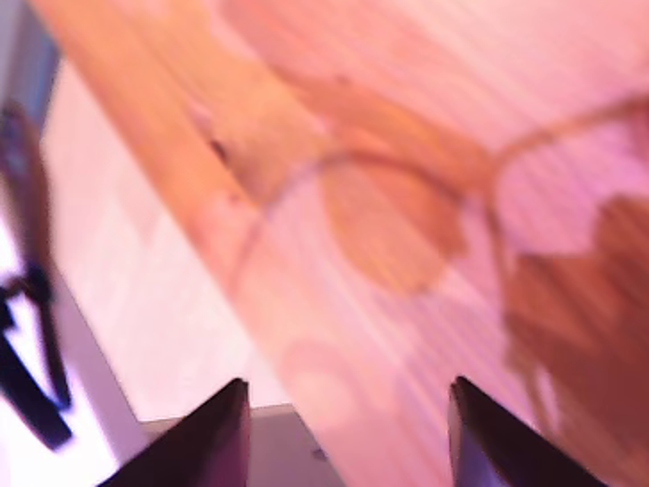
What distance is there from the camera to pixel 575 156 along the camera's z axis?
19.1 centimetres

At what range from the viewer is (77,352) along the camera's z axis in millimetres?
420

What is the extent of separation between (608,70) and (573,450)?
9.0 cm

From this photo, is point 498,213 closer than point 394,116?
Yes

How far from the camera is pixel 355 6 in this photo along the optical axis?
24.8 cm

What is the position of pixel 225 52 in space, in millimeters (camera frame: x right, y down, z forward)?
(-37, -72, 306)

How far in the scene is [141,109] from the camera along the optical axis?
1.183 ft

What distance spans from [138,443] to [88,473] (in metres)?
0.037

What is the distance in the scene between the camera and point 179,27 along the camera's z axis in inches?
13.04

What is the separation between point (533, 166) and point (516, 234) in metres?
0.018

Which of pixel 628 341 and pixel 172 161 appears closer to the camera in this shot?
pixel 628 341

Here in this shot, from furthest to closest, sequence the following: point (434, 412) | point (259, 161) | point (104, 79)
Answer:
point (104, 79) → point (259, 161) → point (434, 412)

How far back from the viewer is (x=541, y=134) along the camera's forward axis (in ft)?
0.649

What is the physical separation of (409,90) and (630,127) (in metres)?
0.071

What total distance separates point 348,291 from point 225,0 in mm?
125

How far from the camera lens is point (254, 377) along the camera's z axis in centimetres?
30.1

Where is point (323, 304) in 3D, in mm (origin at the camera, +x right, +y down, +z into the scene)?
(0, 20, 266)

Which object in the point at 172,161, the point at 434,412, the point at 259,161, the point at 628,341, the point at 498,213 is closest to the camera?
the point at 628,341

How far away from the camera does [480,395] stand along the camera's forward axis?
0.122 meters

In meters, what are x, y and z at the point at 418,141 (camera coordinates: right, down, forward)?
(0.027, -0.029, 0.230)

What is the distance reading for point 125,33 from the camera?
14.51 inches

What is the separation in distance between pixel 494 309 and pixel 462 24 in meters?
0.077

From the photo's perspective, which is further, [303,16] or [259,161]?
[259,161]
